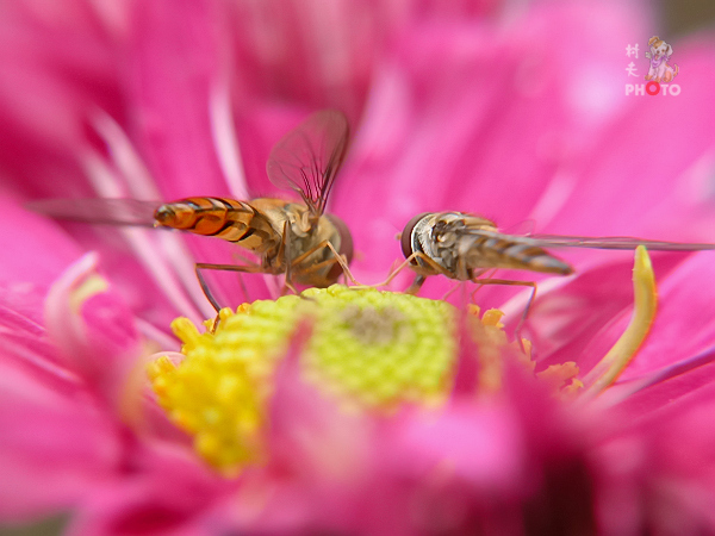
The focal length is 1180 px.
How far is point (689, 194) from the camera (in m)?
0.064
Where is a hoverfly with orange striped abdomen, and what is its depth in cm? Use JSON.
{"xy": [260, 217], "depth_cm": 5.7}
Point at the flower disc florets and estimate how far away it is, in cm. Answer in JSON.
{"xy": [331, 360], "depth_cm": 5.1}
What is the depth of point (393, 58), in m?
0.071
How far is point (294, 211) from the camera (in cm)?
5.9
